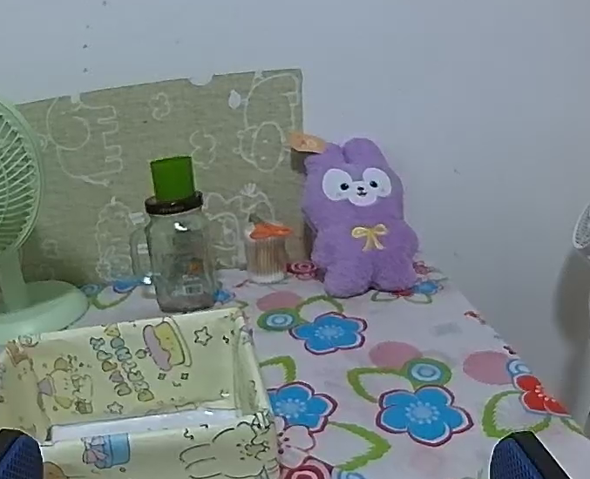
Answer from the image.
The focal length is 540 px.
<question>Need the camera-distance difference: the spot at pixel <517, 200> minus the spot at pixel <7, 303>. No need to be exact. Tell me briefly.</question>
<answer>The spot at pixel <517, 200> sits 19 centimeters further back.</answer>
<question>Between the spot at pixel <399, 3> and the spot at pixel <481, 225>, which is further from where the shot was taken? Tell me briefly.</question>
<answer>I think the spot at pixel <481, 225>.</answer>
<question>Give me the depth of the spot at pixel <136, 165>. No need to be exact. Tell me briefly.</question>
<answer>73 centimeters, roughly.</answer>
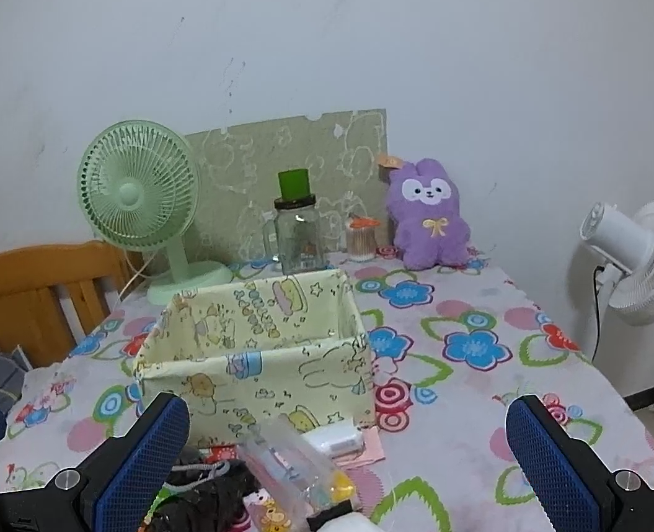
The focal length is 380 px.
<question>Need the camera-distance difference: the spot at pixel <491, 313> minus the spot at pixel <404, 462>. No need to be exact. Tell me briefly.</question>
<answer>The spot at pixel <491, 313> sits 20 centimeters further back.</answer>
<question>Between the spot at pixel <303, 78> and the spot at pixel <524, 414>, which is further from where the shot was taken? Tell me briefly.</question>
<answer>I think the spot at pixel <303, 78>.</answer>
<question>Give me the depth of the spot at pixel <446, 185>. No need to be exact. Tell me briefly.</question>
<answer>66 centimeters, roughly.</answer>
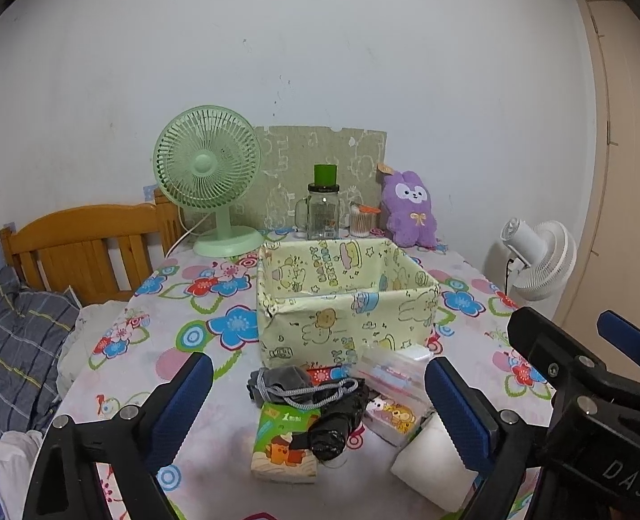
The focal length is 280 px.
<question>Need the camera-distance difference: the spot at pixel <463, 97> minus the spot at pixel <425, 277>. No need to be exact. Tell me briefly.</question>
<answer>The spot at pixel <463, 97> sits 34 centimeters further back.</answer>
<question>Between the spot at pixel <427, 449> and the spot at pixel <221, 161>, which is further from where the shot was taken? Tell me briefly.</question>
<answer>I think the spot at pixel <221, 161>.</answer>
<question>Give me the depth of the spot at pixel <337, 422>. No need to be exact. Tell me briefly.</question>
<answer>18 centimeters, roughly.</answer>
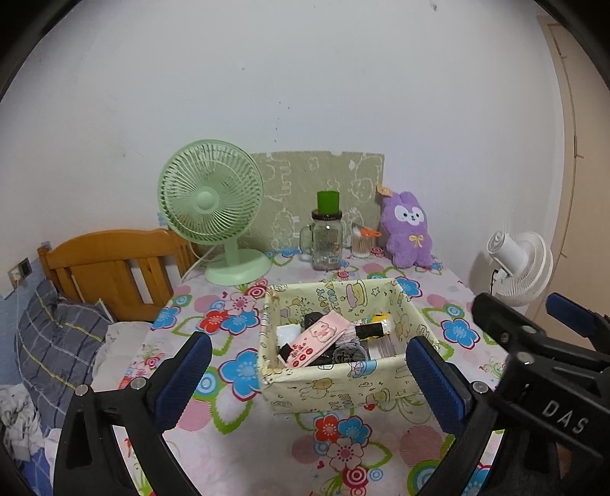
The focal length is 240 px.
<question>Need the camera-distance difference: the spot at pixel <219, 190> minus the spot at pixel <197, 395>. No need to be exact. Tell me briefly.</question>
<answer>The spot at pixel <219, 190> sits 12 centimeters further back.</answer>
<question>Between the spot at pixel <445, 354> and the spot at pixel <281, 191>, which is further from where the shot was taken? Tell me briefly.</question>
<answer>I think the spot at pixel <281, 191>.</answer>
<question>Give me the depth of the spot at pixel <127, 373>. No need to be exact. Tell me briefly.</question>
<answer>27 centimeters, roughly.</answer>
